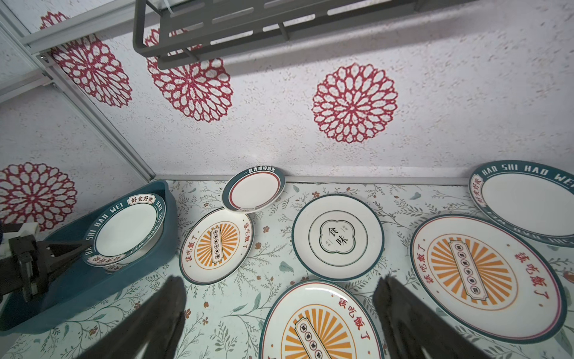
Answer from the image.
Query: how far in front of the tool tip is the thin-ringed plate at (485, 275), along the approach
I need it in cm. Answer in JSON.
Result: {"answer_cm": 14.9}
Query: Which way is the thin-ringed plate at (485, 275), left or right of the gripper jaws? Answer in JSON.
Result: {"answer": "right"}
